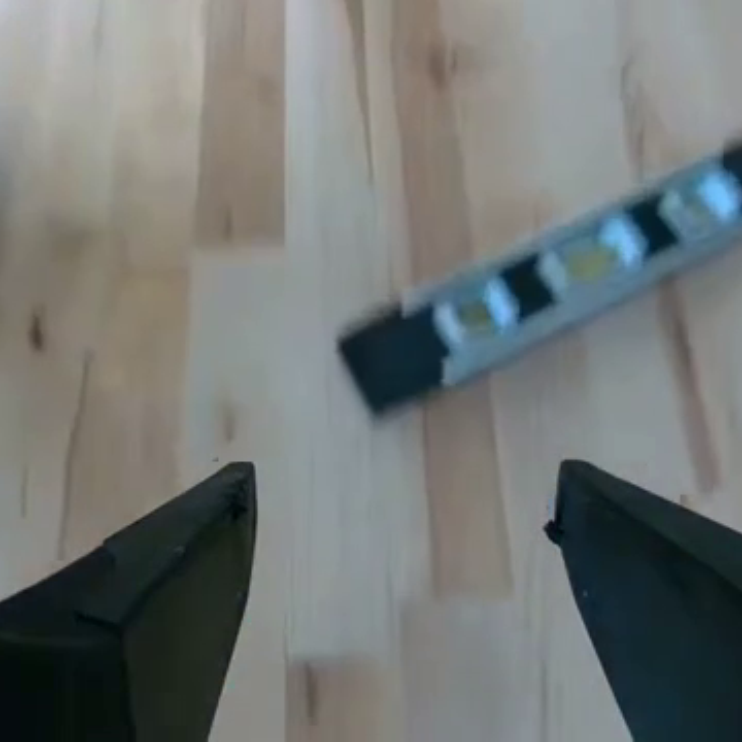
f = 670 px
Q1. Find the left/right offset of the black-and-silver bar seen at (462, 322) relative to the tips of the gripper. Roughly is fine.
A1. 3 cm right, more or less.

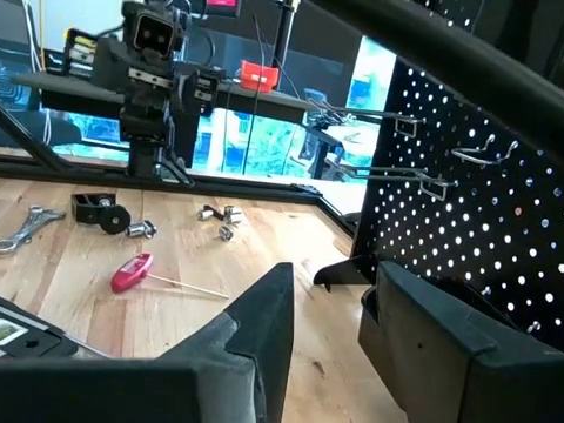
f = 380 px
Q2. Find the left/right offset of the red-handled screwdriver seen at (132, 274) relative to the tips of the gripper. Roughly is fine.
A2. 20 cm left, more or less.

